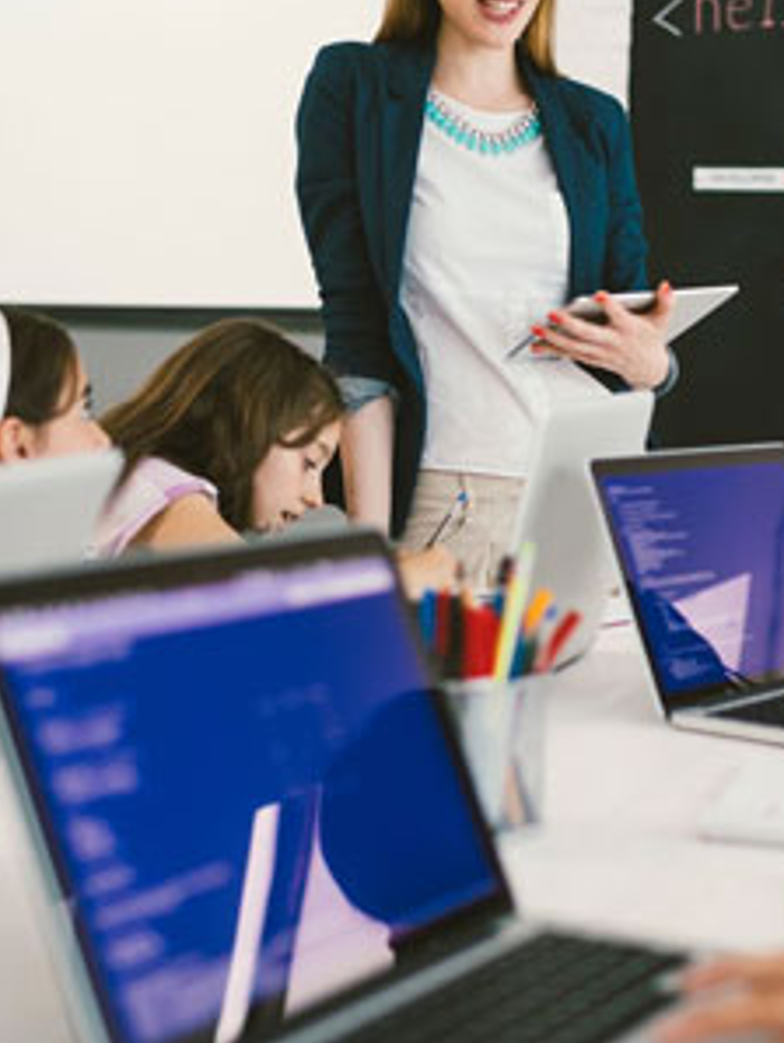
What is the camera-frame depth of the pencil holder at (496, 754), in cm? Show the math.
Edges: (498, 680), (499, 832)
Real span across the view ≈ 9.8 cm
Apparent span = √((499 - 498)² + (832 - 680)²) = 152 px
Focal length ≈ 1760 px
Distance from the camera = focal length × real span / apparent span = 1760 × 9.8 / 152 = 113.5 cm
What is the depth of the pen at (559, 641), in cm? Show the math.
Edges: (568, 611), (552, 671)
Real span across the view ≈ 4.3 cm
Apparent span = √((568 - 552)² + (671 - 611)²) = 62 px
Distance from the camera = focal length × real span / apparent span = 1760 × 4.3 / 62 = 122.1 cm
